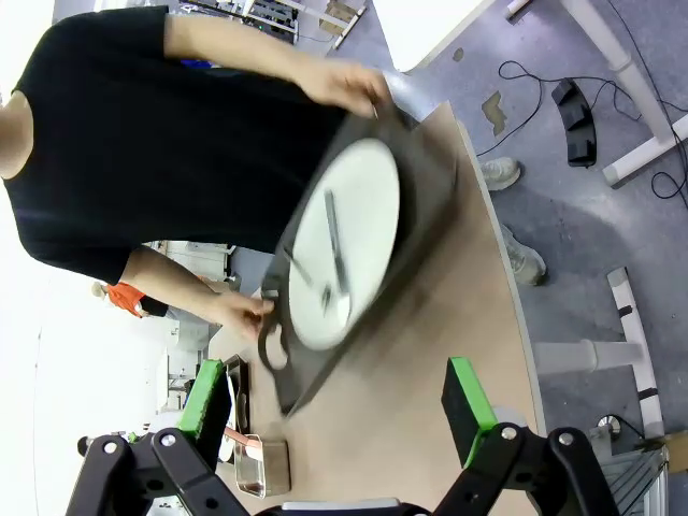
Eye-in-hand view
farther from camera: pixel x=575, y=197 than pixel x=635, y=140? yes
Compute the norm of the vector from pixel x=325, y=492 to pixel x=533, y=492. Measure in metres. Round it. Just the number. 0.55
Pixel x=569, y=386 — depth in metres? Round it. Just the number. 1.02
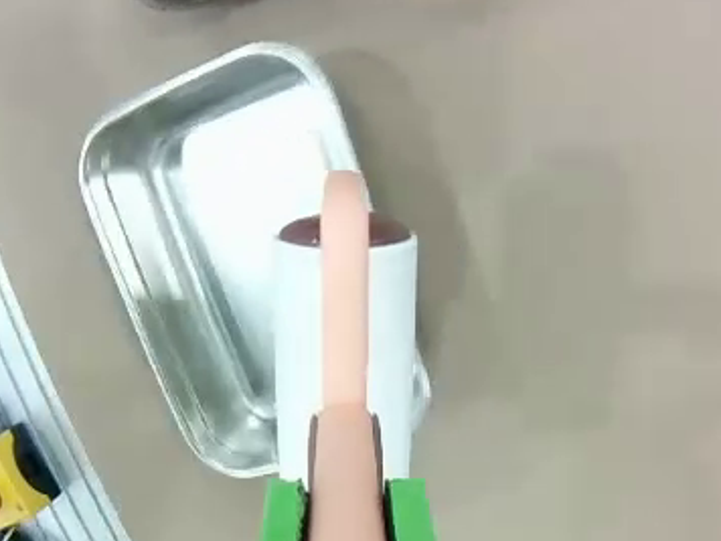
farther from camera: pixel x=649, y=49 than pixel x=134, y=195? no
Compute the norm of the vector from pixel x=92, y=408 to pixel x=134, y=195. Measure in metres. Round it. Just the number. 0.15
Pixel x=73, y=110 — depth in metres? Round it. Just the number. 0.39
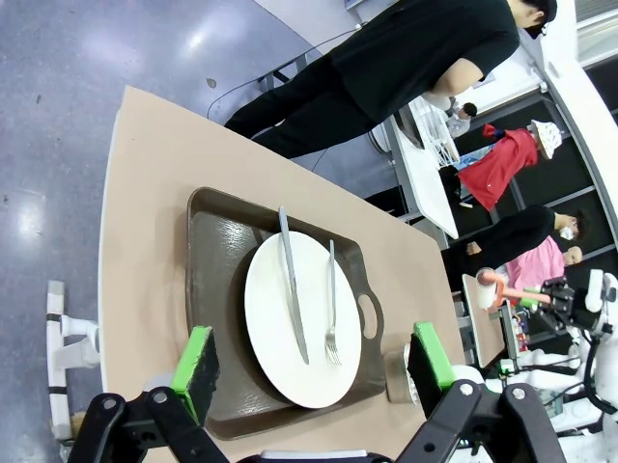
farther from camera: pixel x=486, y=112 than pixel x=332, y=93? yes
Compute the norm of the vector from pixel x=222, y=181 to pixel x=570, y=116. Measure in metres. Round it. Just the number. 5.66
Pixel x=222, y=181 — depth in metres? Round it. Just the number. 0.47
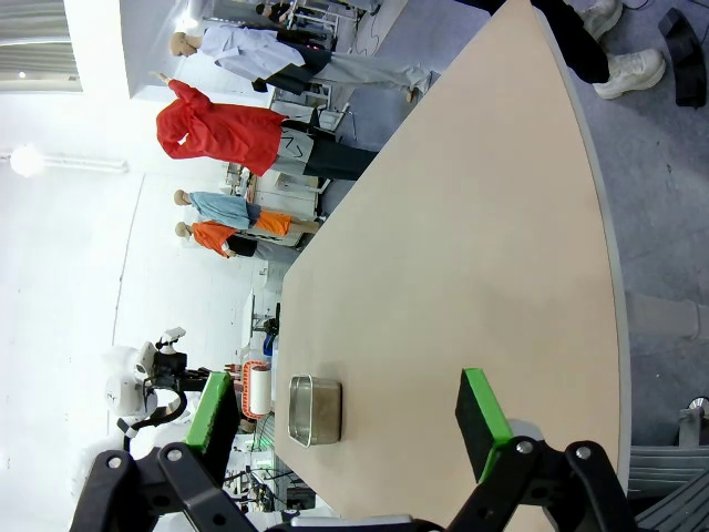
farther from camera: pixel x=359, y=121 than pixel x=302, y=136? yes
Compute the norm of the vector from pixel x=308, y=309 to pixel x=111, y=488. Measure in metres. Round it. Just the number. 0.90
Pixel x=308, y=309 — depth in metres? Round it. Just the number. 0.97
